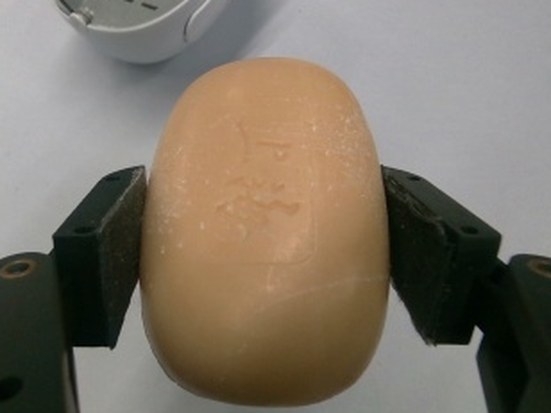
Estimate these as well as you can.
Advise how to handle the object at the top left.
Lift it gently by its rim.

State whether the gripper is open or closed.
Partly open, closed around an object.

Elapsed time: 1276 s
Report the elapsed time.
1276 s

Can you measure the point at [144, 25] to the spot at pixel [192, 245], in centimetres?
13.9 cm

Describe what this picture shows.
A black two-jaw gripper is around a smooth, rounded orange-tan object that looks like a bar of soap, above a pale surface with part of a light grey object at the top left.

